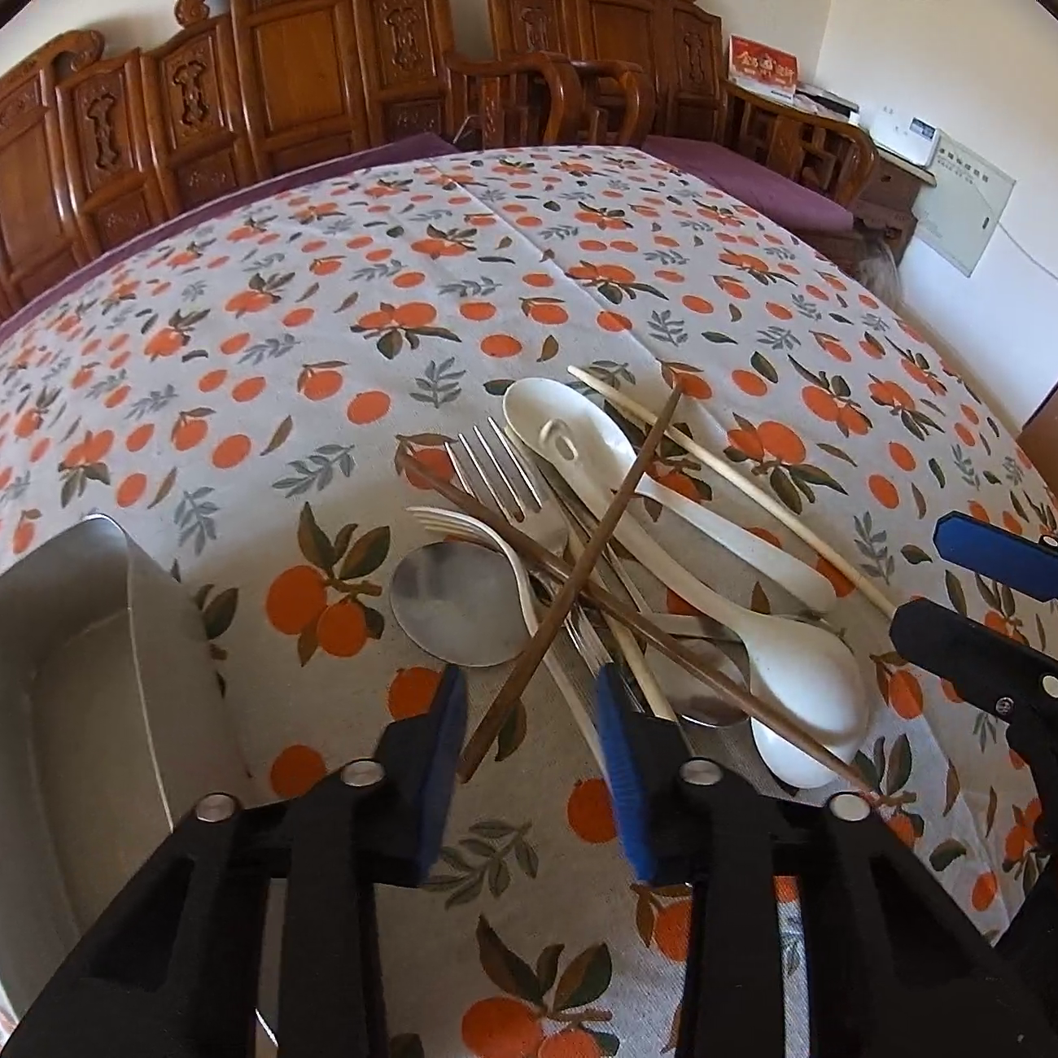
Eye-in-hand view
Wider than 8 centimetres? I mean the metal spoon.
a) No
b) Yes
a
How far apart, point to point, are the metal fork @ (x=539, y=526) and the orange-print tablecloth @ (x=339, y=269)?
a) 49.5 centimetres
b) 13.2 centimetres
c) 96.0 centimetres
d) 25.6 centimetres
d
